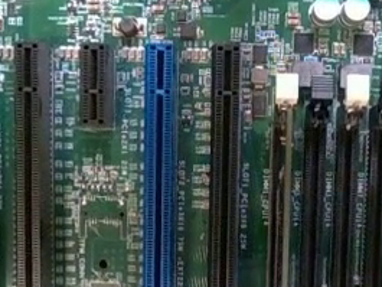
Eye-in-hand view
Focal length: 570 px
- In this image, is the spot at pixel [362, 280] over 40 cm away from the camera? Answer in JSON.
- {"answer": false}
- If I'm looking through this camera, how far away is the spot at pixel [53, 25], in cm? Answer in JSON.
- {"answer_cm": 18.9}
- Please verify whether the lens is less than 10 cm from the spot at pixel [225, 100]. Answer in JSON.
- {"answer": false}
